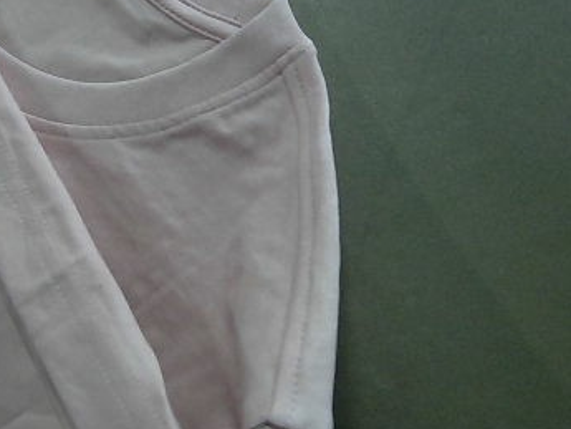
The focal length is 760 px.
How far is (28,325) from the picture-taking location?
0.208 metres

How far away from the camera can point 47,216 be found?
0.215 metres

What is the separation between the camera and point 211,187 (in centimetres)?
23.7

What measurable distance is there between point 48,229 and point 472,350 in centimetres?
12.6

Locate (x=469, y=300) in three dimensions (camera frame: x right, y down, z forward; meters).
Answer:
(0.053, 0.025, 0.233)

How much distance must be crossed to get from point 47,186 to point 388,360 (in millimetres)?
111

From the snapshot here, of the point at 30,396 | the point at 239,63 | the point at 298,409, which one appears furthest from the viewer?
the point at 239,63

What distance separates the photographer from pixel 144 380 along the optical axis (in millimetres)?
197

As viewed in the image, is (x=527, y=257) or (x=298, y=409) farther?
(x=527, y=257)

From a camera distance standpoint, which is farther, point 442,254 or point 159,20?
point 159,20

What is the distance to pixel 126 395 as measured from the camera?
19.6cm

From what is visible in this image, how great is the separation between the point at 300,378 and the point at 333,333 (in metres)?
0.018

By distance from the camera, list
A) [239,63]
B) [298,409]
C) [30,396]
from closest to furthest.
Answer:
[298,409] → [30,396] → [239,63]

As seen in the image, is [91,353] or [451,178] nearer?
[91,353]

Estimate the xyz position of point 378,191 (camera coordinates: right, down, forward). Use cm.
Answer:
(2.8, -0.7, 24.3)

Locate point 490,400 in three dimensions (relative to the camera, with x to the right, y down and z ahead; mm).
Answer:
(57, 52, 226)

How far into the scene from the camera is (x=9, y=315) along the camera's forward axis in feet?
0.766

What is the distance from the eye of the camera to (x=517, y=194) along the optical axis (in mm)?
241

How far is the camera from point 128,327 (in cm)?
20.5

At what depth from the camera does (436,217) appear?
240 millimetres

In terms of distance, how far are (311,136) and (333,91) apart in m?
0.025

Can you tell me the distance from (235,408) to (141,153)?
85 millimetres

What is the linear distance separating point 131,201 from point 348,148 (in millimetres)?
71
